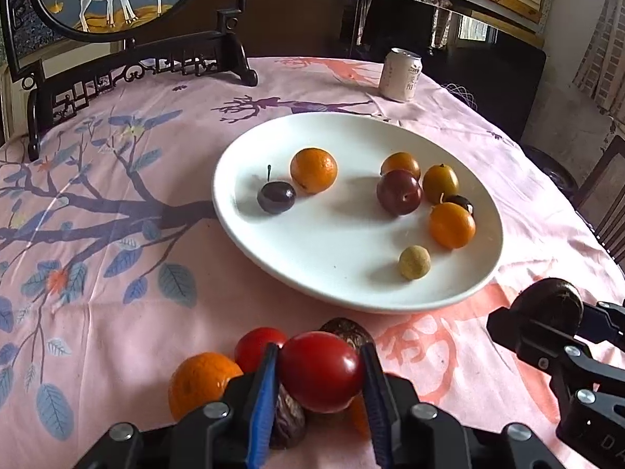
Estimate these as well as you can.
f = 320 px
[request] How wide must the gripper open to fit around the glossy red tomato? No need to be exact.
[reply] roughly 31 millimeters
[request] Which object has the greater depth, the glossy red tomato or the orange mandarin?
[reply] the orange mandarin
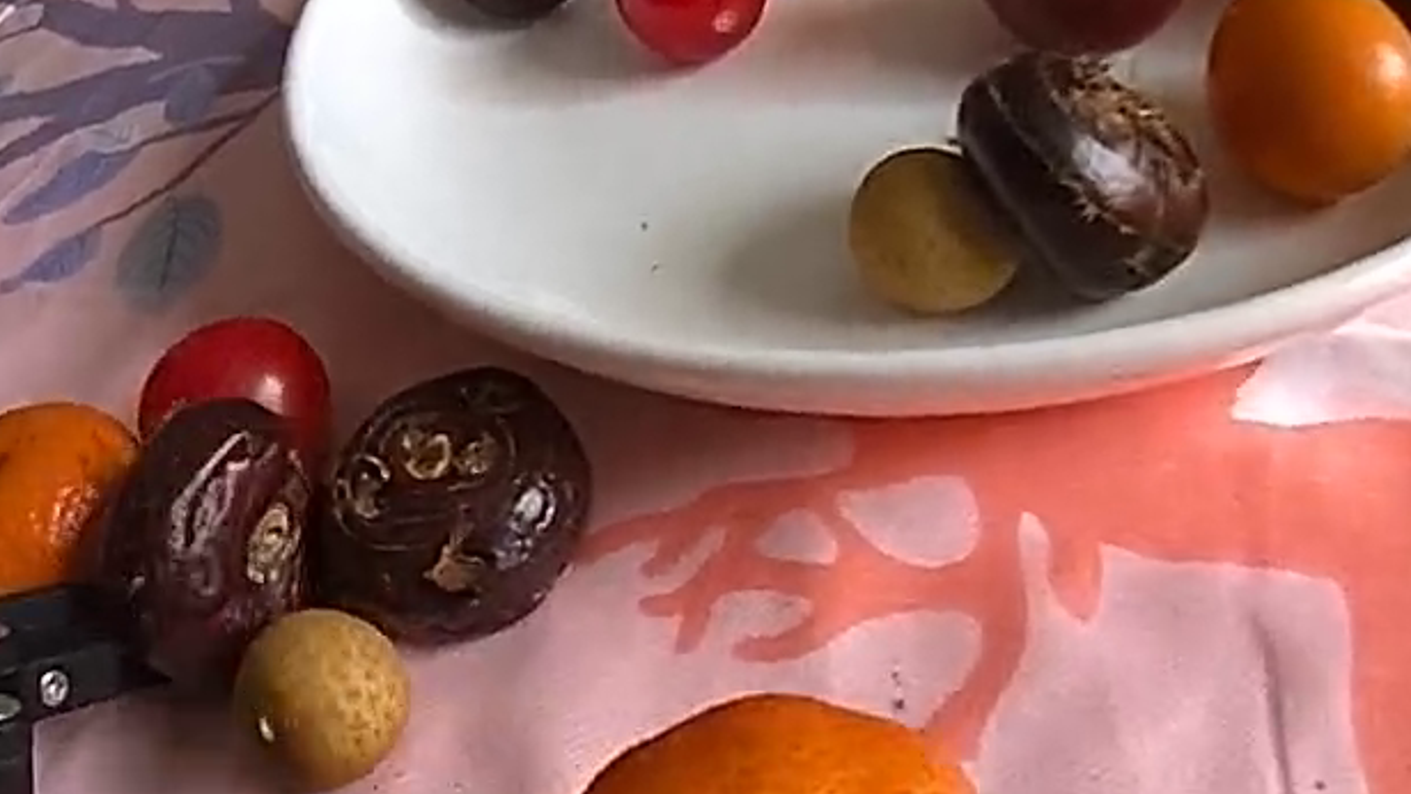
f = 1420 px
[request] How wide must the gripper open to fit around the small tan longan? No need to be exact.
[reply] roughly 23 millimeters
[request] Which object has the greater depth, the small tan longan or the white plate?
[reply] the white plate
